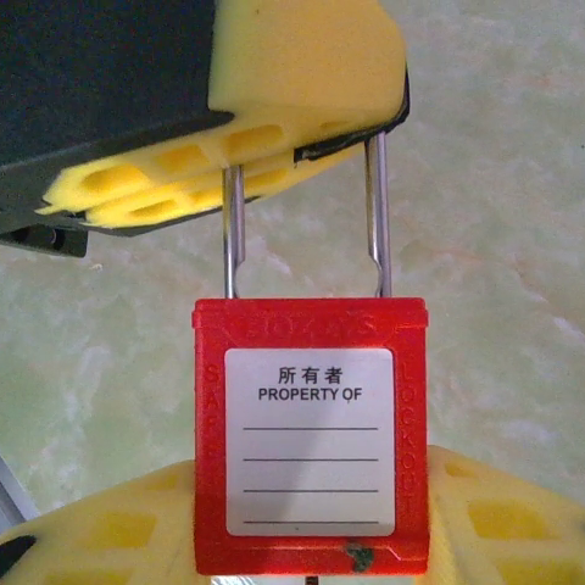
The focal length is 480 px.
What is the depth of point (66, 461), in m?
0.264
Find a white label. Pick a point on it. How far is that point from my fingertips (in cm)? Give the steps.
Where the fingertips would meet: at (310, 479), depth: about 9.3 cm
White label: at (307, 411), depth: about 7.6 cm
Ahead = object depth - fingertip depth = 7.6 - 9.3 = -1.7 cm
Right of the fingertips: about -0.1 cm
Down from the fingertips: about -1.8 cm
Straight-line distance = sqrt(ahead^2 + right^2 + down^2) = sqrt((-1.7)^2 + (-0.1)^2 + (-1.8)^2) = 2.5 cm
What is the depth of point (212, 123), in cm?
6.5
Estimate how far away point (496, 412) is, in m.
0.225
